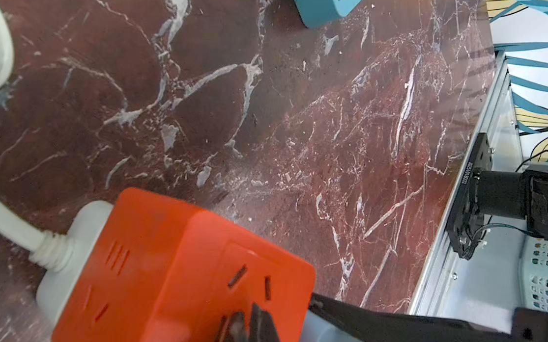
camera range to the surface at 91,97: 15 centimetres.
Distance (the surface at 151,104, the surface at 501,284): 77 centimetres.
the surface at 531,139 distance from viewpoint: 79 centimetres.
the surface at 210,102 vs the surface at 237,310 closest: The surface at 237,310.
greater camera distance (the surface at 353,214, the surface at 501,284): The surface at 501,284.
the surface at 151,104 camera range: 17 centimetres.
